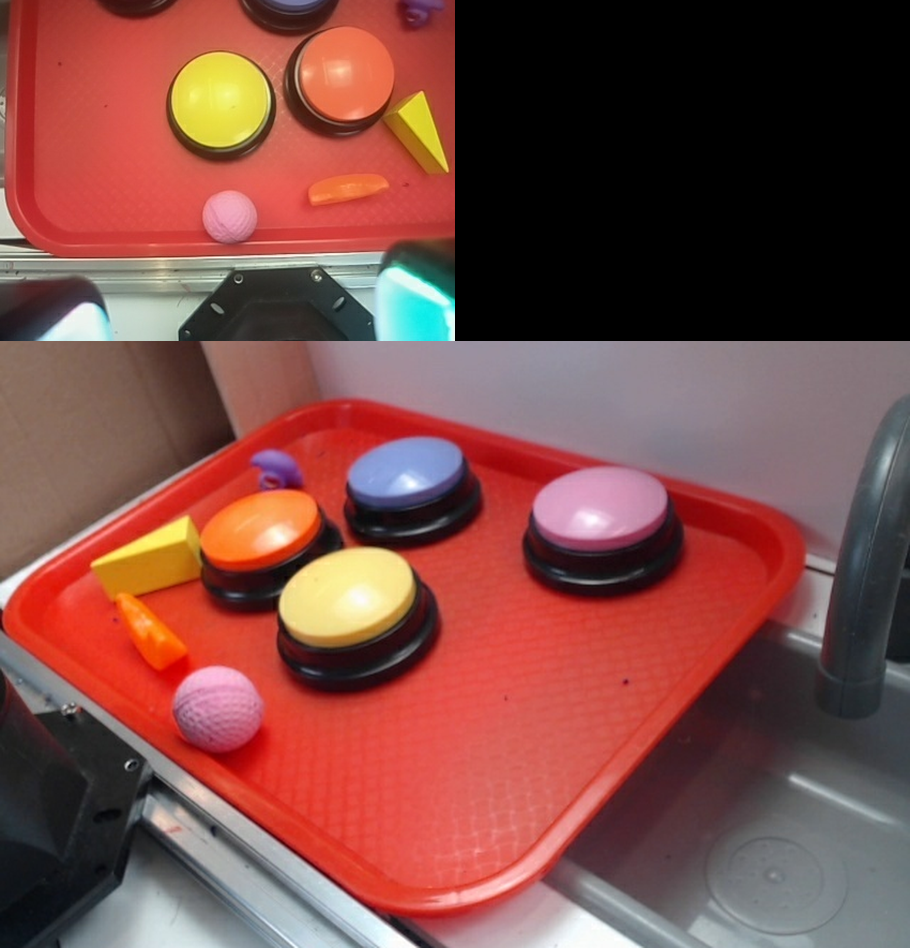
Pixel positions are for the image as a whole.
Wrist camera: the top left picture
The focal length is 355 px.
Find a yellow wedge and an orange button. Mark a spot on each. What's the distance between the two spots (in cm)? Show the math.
Yellow wedge: pixel (419, 128), depth ≈ 26.3 cm
Orange button: pixel (344, 77), depth ≈ 25.8 cm
Gap across the image ≈ 6.9 cm
Depth gap = 26.3 - 25.8 = 0.5 cm
Total distance = sqrt(gap across the image^2 + depth gap^2) = sqrt(6.9^2 + 0.5^2) = 6.9 cm
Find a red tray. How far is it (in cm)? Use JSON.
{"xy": [92, 201], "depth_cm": 28.5}
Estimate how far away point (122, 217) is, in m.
0.29
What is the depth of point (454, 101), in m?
0.30
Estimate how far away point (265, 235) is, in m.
0.28
